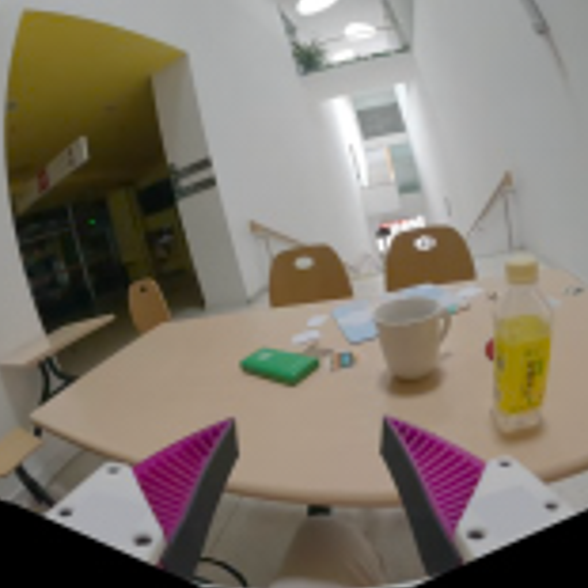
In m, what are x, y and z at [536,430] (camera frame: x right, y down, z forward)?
(0.240, 0.136, 0.242)

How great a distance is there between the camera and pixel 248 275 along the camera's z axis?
408.6 cm

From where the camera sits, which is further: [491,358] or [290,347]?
[290,347]

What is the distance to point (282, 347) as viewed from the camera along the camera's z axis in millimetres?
638

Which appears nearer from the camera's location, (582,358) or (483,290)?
(582,358)

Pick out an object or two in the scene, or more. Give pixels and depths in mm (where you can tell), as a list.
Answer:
- small green block [278, 362]: 531 mm
- yellow wall [73, 85]
- white mug [411, 335]: 380 mm
- white cap [521, 271]: 234 mm
- round light wooden table [301, 419]: 396 mm

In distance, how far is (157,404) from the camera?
1.710 feet

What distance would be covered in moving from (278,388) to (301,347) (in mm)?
143

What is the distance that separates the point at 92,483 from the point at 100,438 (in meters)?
0.470

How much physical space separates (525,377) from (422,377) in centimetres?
17.7

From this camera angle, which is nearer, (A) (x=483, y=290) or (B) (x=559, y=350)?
(B) (x=559, y=350)

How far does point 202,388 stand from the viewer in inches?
21.44

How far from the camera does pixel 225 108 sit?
368.8 cm

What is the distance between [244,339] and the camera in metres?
0.735

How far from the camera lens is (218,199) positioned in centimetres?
369.4

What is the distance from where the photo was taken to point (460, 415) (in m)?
0.315

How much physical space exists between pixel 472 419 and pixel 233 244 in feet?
12.317

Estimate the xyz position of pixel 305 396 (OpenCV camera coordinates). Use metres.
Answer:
(0.015, 0.142, 0.446)
